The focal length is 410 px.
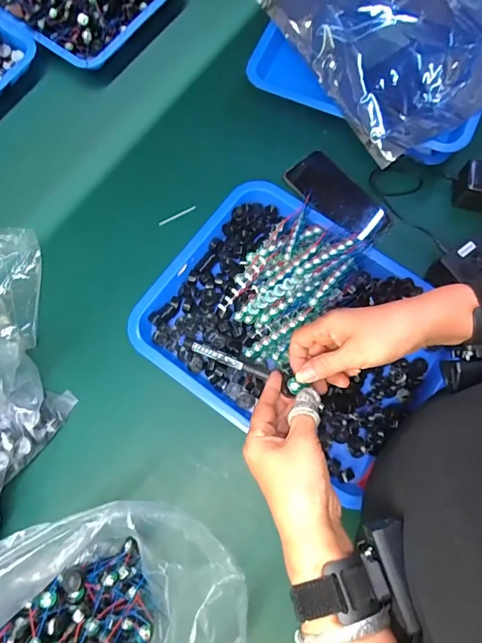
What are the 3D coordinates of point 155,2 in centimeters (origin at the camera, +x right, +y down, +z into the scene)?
(-13.3, -49.9, 64.1)

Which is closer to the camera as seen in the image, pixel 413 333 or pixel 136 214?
pixel 413 333

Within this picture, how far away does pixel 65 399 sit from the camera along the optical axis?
1.764 feet

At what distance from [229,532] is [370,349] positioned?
0.29 meters

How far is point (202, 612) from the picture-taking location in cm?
45.4

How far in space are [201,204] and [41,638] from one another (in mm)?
614

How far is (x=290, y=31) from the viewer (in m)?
0.60

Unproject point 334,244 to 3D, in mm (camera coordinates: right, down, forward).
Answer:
(124, -102, 543)

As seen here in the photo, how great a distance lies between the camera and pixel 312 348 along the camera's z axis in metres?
0.41

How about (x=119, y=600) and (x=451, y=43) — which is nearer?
(x=119, y=600)

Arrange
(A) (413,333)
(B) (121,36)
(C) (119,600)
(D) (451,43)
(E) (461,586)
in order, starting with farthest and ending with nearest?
(B) (121,36) > (D) (451,43) > (C) (119,600) > (A) (413,333) > (E) (461,586)

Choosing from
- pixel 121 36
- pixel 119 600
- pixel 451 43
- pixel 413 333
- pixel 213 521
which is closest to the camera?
pixel 413 333

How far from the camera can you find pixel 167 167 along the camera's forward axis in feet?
2.20

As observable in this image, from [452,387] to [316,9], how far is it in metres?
0.56

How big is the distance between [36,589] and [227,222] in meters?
0.48

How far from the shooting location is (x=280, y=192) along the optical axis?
1.913 feet

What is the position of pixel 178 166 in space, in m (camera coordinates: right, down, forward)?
(-0.105, -0.257, 0.681)

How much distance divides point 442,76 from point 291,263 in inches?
13.71

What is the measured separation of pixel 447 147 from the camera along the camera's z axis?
0.56 meters

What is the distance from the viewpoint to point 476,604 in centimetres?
20.3

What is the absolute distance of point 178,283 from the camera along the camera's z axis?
56.3 centimetres

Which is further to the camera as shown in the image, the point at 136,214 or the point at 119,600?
the point at 136,214

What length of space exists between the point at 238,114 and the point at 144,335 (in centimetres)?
38.8
